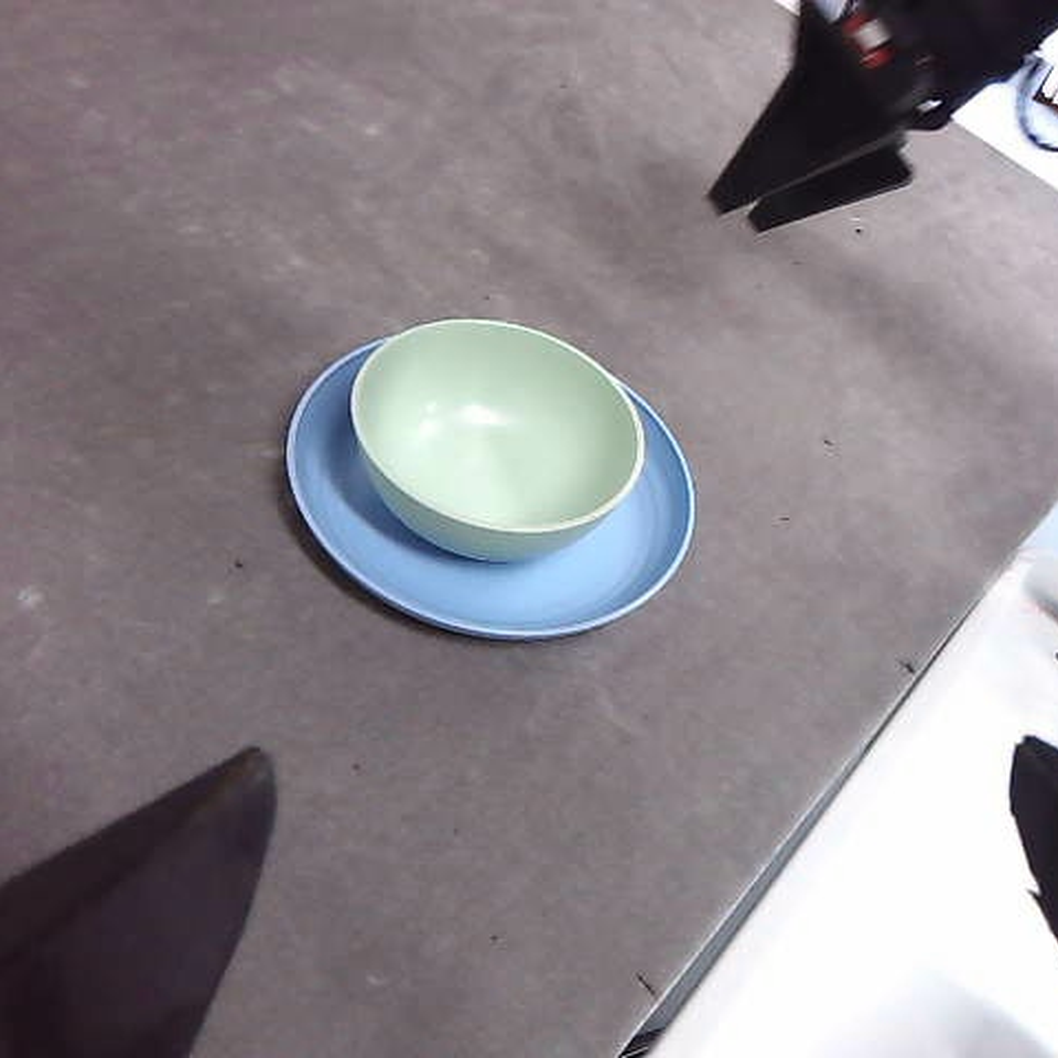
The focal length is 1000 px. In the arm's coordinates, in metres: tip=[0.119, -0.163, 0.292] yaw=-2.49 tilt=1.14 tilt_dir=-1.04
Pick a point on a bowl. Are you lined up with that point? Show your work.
Bowl: at (492, 435)
Spot straight below the gripper: below the image
Error right in the image ~ -0.022 m
Error up in the image ~ 0.335 m
Image right, in the arm's axes = (cos(yaw), sin(yaw)) = (cos(-2.49), sin(-2.49)) = (-0.795, -0.606)
Image up, in the arm's axes = (-sin(yaw), cos(yaw)) = (0.606, -0.795)
Move = error right * image right + error up * image up = -0.022 * (-0.795, -0.606) + 0.335 * (0.606, -0.795) = (0.221, -0.253) m
Target = tip + move = (0.119, -0.163) + (0.221, -0.253) = (0.340, -0.416) m
Distance to move = sqrt(0.221**2 + (-0.253)**2) = 0.336 m
Lined up (within 0.02 m)? 0.336 >= 0.02, so no
